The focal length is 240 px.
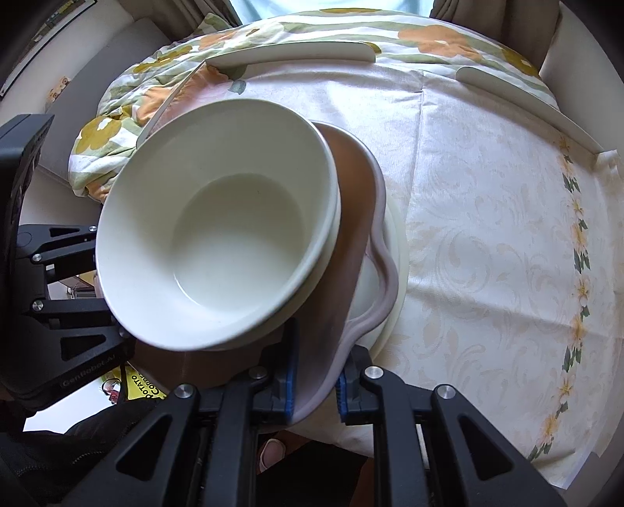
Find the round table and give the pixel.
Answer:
[488,218]

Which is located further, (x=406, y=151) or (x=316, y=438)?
(x=406, y=151)

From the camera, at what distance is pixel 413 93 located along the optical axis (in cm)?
19.1

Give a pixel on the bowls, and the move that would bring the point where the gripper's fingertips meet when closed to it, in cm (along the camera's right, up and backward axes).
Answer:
(218, 242), offset (-5.1, 4.8, 1.1)

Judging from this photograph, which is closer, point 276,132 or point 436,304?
point 276,132

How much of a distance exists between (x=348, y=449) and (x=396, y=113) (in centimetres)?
29.1

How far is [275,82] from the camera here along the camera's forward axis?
232 millimetres

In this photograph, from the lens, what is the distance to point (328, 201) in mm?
69

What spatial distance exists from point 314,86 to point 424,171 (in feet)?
0.529

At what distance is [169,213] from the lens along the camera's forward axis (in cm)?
11.6

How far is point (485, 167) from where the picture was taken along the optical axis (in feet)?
0.535

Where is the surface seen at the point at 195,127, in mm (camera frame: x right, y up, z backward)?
(-60, 70, -96)

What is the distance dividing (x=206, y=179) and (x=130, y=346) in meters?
0.099

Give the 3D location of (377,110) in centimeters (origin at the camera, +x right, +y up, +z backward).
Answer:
(6.3, 15.1, -19.4)

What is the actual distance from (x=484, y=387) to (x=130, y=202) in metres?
0.253

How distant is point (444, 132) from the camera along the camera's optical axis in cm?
17.6

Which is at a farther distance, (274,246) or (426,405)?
(274,246)

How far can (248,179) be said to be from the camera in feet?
0.400

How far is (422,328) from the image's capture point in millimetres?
147
